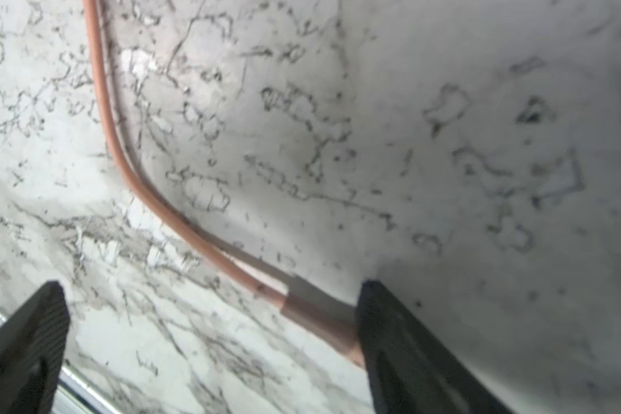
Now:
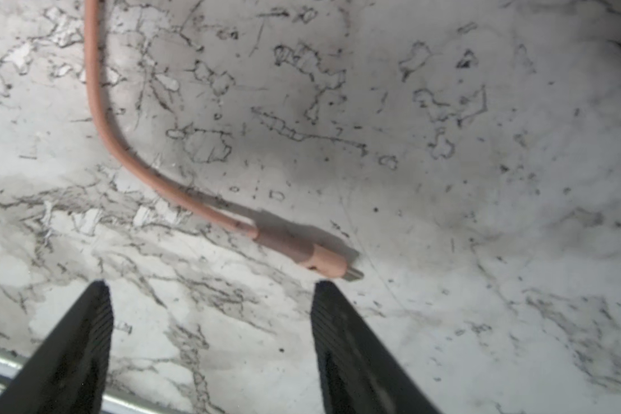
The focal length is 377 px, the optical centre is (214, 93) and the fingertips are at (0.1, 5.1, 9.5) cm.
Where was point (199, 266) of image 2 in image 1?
[212, 322]
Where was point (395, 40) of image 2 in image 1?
[412, 82]
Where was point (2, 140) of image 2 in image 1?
[42, 167]
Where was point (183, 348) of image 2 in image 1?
[207, 409]
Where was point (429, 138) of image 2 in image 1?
[488, 218]
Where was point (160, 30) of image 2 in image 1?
[149, 71]
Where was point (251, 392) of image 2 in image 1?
out of view
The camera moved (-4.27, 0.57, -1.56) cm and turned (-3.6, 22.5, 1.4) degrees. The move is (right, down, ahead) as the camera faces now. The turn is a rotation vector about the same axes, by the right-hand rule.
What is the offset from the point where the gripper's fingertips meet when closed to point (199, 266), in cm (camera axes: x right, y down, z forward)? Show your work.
Same point in image 1: (212, 322)
Lens distortion: small
Corrected for the turn = (212, 322) rotated by (3.6, -22.5, -1.4) degrees = (64, 309)
Disparity in x = 64 − 199 = -135 px
Pixels from centre = 64 − 214 = -150 px
Depth = (focal length × move right − pixels from centre × move ahead) / disparity = (377 × (-4.27) − (-150) × (-1.56)) / (-135) = (-1609.79 − 234) / (-135) = -1843.79 / (-135) = 13.7 cm
Right of the camera ≈ -0.5 cm
Down from the camera ≈ 5.8 cm
From the fingertips = (right, down, depth) − fingertips = (-0.5, 5.8, 13.7) − (0.1, 5.1, 9.5) = (-0.6, 0.7, 4.2) cm
Between the fingers? no
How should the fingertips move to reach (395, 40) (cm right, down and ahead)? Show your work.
Same point in image 1: (412, 82)
Lens distortion: small
Corrected for the turn = (412, 82) rotated by (3.6, -22.5, -1.4) degrees = (248, 58)
Disparity in x = 248 − 395 = -147 px
Pixels from centre = 248 − 214 = 34 px
Depth = (focal length × move right − pixels from centre × move ahead) / disparity = (377 × (-4.27) − 34 × (-1.56)) / (-147) = (-1609.79 − (-53.04)) / (-147) = -1556.75 / (-147) = 10.6 cm
Right of the camera = (x − centre x) × depth / focal length = (395 − 214) × 10.6 / 377 = 5.1 cm
Down from the camera = (y − centre y) × depth / focal length = (40 − 93) × 10.6 / 377 = -1.5 cm
From the fingertips = (right, down, depth) − fingertips = (5.1, -1.5, 10.6) − (0.1, 5.1, 9.5) = (5.0, -6.6, 1.1) cm
Between the fingers? no
